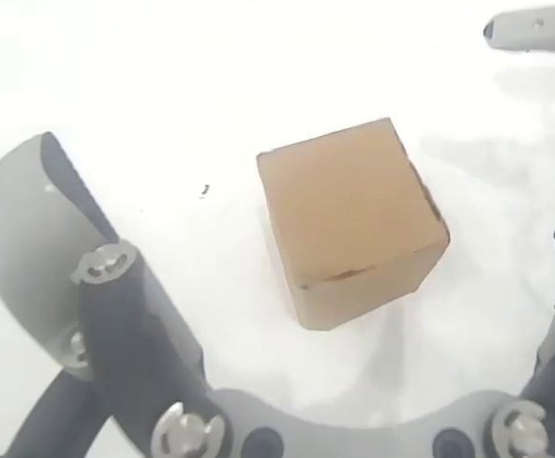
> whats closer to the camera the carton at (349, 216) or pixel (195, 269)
the carton at (349, 216)
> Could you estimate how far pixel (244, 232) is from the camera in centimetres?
32.2 cm
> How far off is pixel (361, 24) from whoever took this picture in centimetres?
39.3 cm
